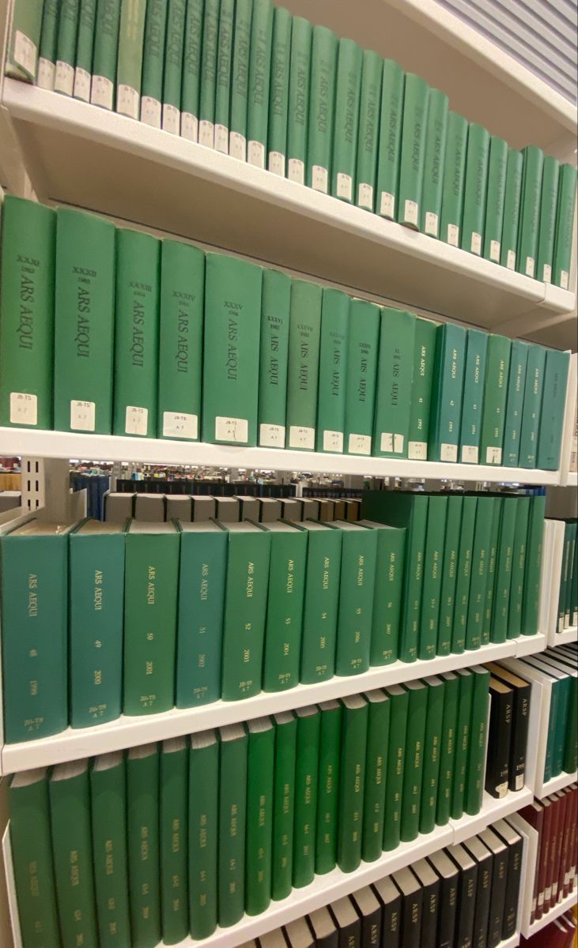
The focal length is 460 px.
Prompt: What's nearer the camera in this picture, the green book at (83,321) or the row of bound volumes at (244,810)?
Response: Of the green book at (83,321) and the row of bound volumes at (244,810), the one in front from the camera's view is the green book.

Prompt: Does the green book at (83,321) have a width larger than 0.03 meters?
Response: Yep.

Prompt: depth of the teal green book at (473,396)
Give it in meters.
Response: The distance between the camera and the teal green book at (473,396) comes out to 0.83 meters.

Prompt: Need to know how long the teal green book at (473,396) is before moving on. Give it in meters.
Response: From one end to the other, the teal green book at (473,396) is roughly 0.24 meters.

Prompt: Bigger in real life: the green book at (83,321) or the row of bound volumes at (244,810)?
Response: In reality, between the green book at (83,321) and the row of bound volumes at (244,810), the bigger object is the row of bound volumes.

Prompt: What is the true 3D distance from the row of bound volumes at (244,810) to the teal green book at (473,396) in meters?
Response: As the crow flies, the row of bound volumes at (244,810) to the teal green book at (473,396) is 0.76 meters.

